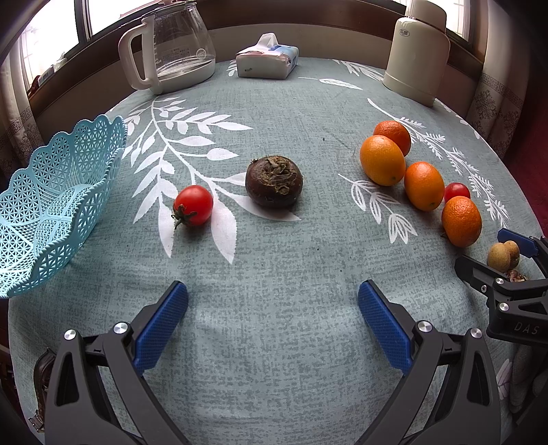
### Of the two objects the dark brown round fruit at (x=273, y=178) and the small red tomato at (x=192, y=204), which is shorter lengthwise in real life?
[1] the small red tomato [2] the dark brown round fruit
1

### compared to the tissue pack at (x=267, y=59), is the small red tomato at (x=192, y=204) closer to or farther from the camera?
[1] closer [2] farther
1

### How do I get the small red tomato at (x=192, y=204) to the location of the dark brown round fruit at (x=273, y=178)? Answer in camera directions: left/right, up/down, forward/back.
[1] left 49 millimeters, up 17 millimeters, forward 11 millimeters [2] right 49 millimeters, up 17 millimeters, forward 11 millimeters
2

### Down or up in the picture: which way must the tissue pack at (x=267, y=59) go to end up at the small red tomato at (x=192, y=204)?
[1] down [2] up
1

